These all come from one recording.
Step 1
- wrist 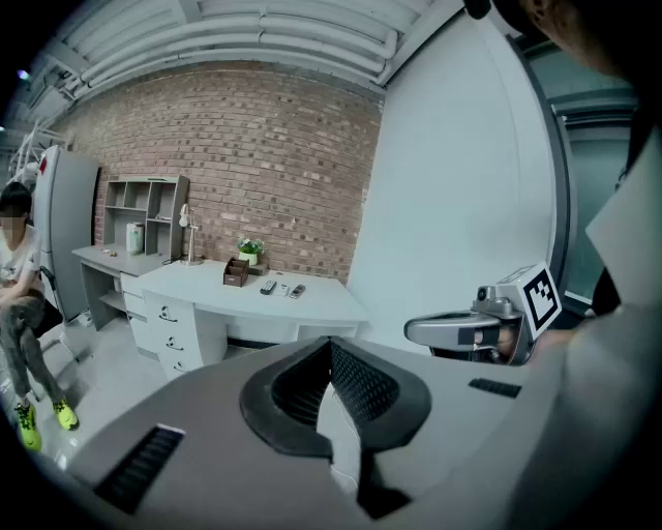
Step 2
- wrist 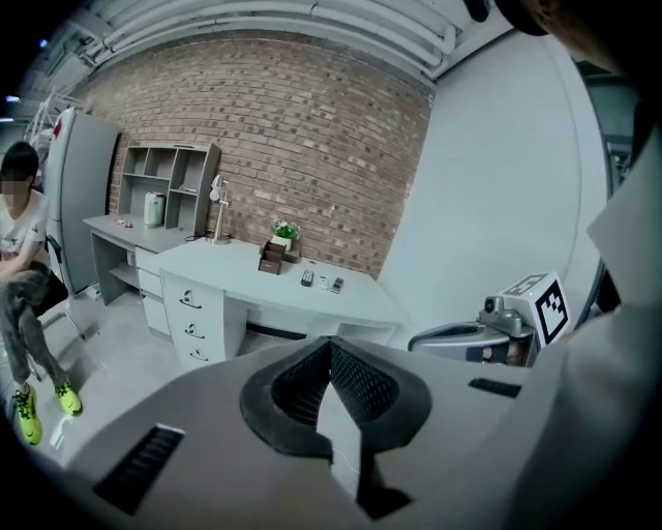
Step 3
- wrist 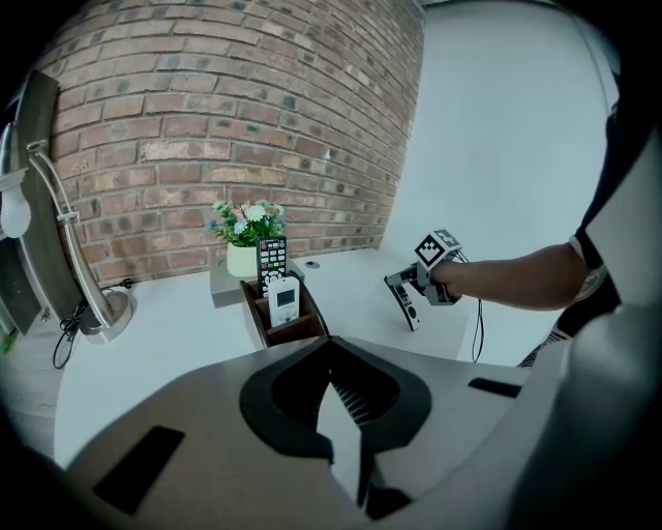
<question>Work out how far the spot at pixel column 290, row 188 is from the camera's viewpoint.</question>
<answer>47.5 cm</answer>
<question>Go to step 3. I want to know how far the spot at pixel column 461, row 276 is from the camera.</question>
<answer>26.1 cm</answer>
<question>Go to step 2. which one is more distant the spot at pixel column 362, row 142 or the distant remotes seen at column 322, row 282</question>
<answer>The spot at pixel column 362, row 142</answer>
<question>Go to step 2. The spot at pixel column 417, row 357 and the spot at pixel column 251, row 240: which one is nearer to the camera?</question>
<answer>The spot at pixel column 417, row 357</answer>
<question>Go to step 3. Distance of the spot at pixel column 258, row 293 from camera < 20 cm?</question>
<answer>No</answer>
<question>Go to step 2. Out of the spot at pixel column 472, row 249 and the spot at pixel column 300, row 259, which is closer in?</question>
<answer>The spot at pixel column 472, row 249</answer>
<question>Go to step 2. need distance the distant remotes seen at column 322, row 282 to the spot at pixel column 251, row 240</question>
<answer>62.5 cm</answer>
